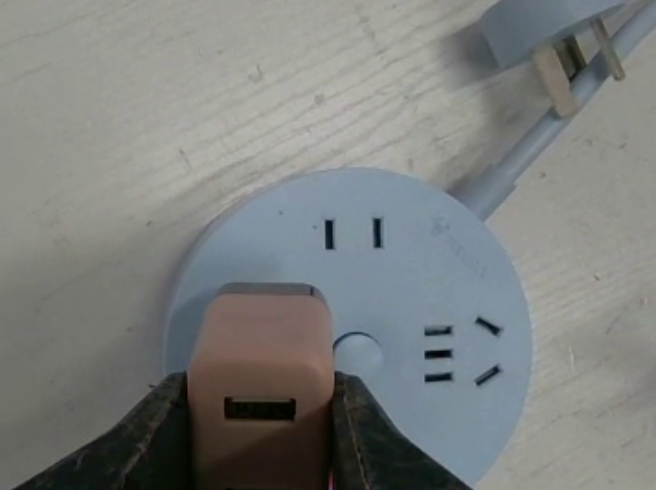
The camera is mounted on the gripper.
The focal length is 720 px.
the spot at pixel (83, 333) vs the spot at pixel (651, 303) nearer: the spot at pixel (83, 333)
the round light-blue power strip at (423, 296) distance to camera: 19.2 centimeters
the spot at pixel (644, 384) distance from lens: 24.0 centimeters
